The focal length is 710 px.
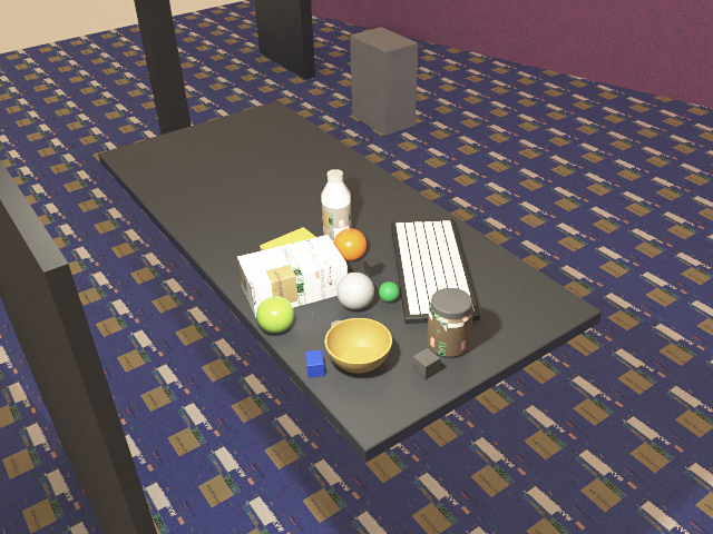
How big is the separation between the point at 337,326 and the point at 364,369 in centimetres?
9.7

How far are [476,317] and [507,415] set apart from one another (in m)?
1.11

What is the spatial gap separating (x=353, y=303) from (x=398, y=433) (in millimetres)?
265

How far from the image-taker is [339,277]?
1279 millimetres

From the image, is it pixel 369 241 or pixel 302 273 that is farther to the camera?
pixel 369 241

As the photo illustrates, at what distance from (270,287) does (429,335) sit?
286mm

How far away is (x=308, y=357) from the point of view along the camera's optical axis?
1.14 meters

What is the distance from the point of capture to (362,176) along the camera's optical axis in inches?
64.79

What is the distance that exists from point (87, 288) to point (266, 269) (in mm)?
1782

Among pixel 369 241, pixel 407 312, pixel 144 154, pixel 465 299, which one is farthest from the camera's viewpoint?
pixel 144 154

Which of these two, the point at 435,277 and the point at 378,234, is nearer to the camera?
the point at 435,277

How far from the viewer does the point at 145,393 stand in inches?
92.39

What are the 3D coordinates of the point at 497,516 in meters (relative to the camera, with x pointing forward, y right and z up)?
(1.957, 0.386, -0.685)

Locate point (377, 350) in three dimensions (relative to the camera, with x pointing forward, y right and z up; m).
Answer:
(1.173, 0.034, -0.138)

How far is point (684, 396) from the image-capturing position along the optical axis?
2.29 m

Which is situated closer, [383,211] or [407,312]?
[407,312]

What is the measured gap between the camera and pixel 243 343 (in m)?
2.53

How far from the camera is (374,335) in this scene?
46.53 inches

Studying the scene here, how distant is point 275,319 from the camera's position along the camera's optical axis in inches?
46.73

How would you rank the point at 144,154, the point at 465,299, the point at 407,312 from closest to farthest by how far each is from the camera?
1. the point at 465,299
2. the point at 407,312
3. the point at 144,154

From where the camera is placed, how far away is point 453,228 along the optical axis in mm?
1443

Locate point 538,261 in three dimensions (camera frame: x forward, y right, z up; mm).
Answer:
(2875, 733, 20)

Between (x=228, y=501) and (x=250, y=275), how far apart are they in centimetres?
102.1
